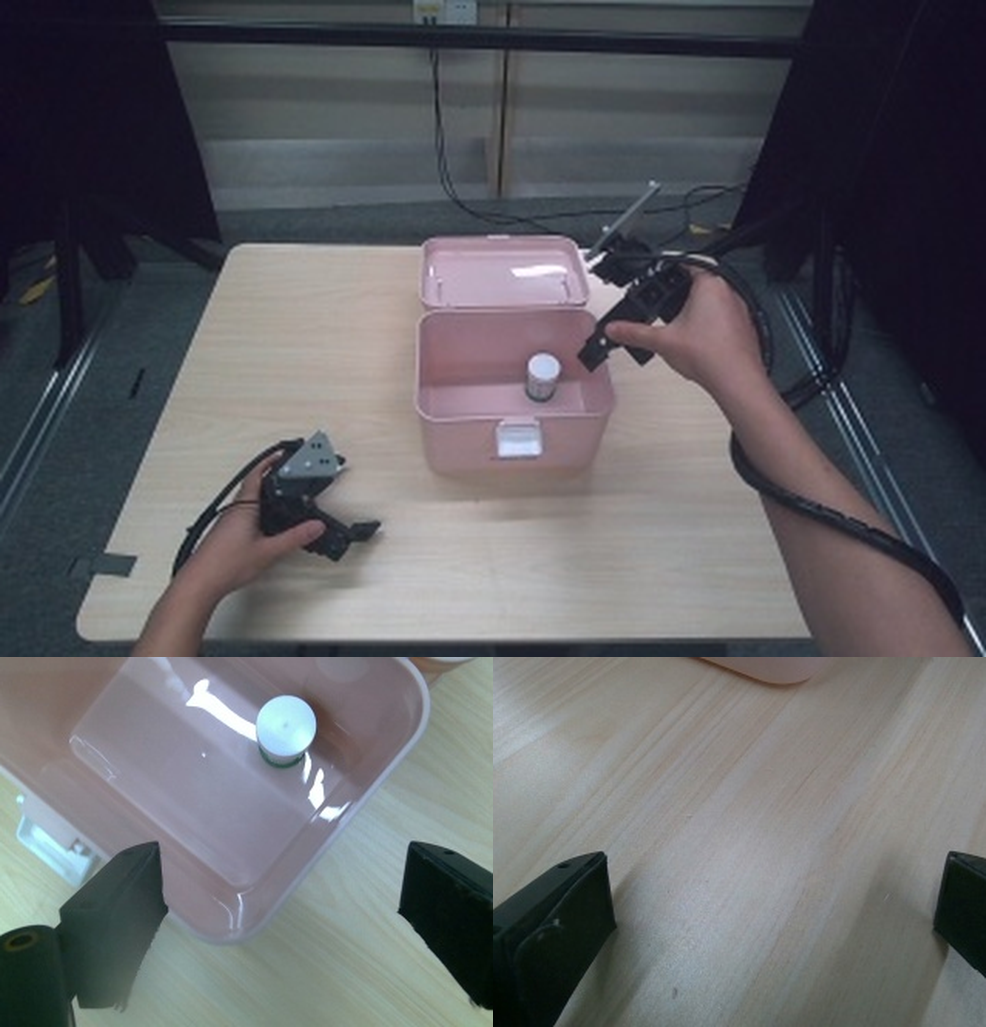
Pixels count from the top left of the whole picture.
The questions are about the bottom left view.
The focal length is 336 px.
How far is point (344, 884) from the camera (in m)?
0.28
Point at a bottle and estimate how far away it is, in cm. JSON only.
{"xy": [284, 728], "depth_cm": 22.1}
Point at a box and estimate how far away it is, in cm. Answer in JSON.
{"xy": [180, 822], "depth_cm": 28.1}
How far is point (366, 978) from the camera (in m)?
0.28
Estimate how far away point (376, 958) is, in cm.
27.8
